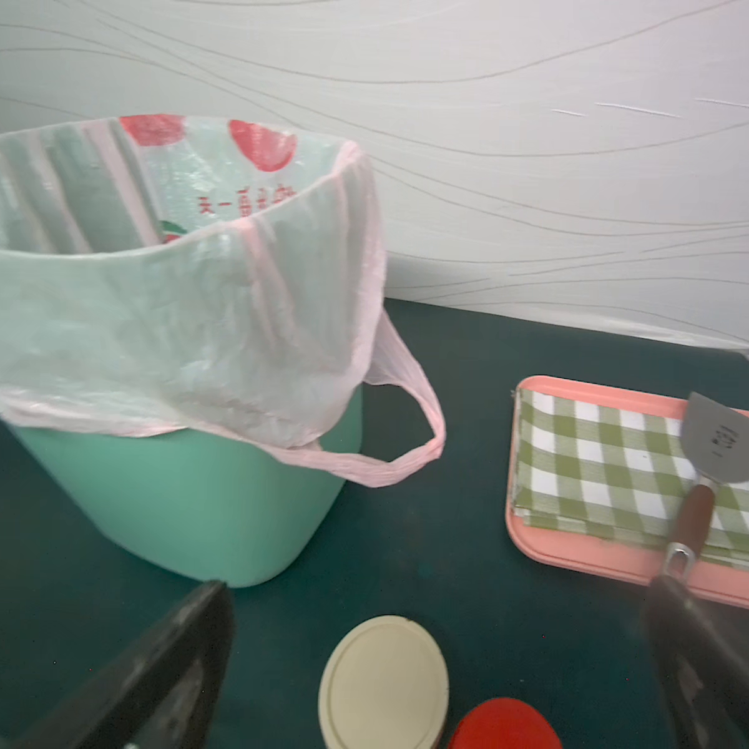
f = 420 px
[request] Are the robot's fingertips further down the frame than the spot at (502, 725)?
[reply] No.
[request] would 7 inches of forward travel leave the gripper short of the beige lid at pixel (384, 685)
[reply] no
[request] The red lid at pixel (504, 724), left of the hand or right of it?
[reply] From what I can see, right.
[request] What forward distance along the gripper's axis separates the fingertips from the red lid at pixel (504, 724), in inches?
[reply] 2.7 inches ahead.
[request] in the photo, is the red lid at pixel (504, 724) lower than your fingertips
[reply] Yes.
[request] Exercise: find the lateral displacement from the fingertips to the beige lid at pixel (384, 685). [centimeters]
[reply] About 3.3 centimeters left.
